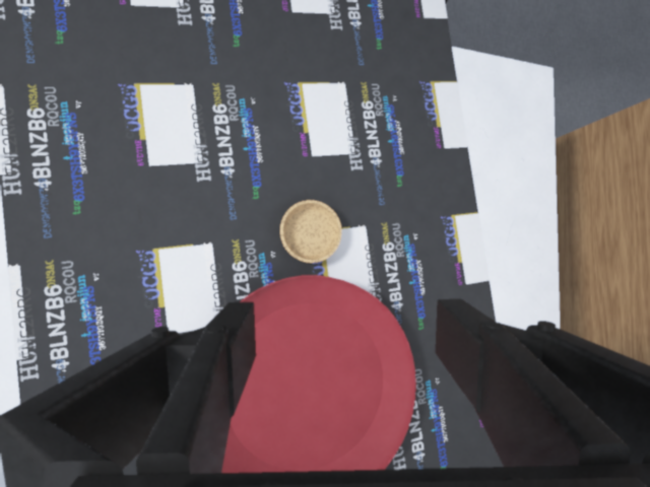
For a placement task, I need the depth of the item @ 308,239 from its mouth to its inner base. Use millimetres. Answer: 11 millimetres
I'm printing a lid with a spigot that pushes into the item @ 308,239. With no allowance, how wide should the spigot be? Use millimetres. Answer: 54 millimetres
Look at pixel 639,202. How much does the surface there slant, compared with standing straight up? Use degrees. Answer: 0 degrees
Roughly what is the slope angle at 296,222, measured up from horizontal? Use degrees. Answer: 1 degree
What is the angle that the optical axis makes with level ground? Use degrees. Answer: 75 degrees
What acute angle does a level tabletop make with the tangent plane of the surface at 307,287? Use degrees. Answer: 31 degrees
